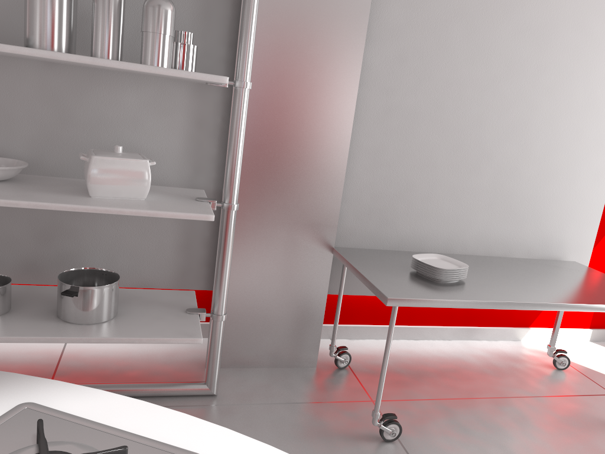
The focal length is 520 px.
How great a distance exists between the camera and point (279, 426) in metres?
2.29

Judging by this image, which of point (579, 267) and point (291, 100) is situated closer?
point (291, 100)

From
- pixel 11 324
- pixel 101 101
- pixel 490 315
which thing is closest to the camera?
pixel 11 324

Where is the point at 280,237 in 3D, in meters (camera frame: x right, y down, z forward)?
(-0.11, 0.05, 2.62)

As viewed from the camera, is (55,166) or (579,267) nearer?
(55,166)

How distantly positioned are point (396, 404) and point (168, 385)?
1.10 meters

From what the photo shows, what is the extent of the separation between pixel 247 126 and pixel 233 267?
0.69 m

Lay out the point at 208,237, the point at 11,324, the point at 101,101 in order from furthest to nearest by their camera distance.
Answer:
the point at 208,237, the point at 101,101, the point at 11,324

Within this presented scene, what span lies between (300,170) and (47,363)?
1543 millimetres

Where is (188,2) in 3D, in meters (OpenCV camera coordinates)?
(-0.50, -0.99, 2.31)

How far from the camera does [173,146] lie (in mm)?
2448

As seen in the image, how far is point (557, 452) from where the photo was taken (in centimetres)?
238

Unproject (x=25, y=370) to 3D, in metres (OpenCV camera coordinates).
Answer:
(-1.30, 0.67, 2.46)

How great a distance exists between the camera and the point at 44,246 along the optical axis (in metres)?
2.41

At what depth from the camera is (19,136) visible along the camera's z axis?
2.28m

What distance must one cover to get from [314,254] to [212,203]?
27.0 inches

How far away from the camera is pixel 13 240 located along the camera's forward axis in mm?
2374

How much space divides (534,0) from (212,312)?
227cm

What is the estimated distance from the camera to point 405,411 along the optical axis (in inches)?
100

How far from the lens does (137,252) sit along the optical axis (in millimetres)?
2528

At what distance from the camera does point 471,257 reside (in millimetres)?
2899

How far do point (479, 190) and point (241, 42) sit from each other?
1.58m

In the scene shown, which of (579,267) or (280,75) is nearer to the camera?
(280,75)
